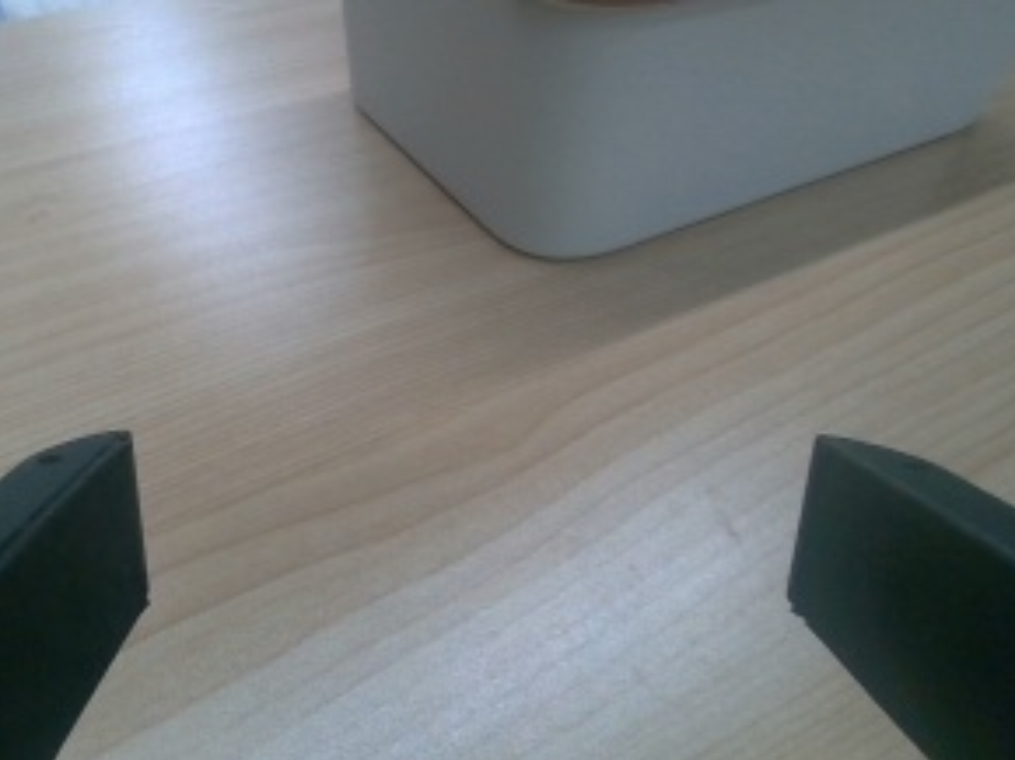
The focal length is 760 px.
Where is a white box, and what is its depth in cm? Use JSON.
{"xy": [607, 117], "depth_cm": 21.4}
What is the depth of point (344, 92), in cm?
34.3
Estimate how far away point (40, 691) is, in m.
0.073
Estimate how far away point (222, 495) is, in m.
0.194
